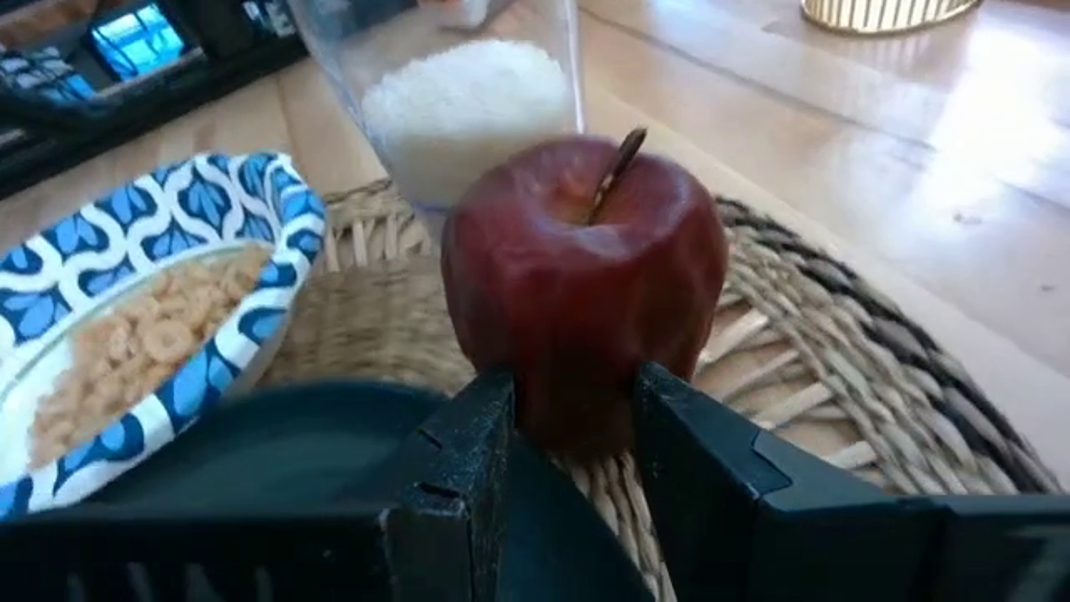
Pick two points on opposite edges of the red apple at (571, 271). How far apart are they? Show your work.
Real size ≈ 6.5 cm
Edge pixels: (473, 184), (690, 378)
Size in pixels = √((690 − 473)² + (378 − 184)²) = 291 px
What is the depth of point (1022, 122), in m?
0.197
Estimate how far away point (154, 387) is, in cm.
19.3
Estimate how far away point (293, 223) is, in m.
0.188
